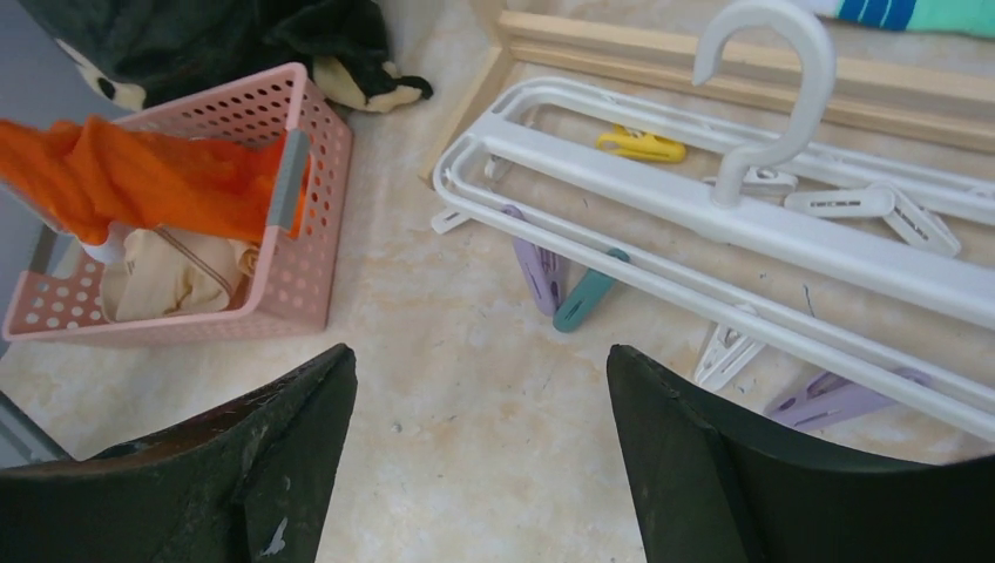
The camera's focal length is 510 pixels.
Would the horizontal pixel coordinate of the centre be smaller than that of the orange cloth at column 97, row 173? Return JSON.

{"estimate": "no"}

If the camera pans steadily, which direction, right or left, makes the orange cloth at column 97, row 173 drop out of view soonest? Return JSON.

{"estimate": "right"}

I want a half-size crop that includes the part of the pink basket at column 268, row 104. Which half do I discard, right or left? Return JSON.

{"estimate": "right"}

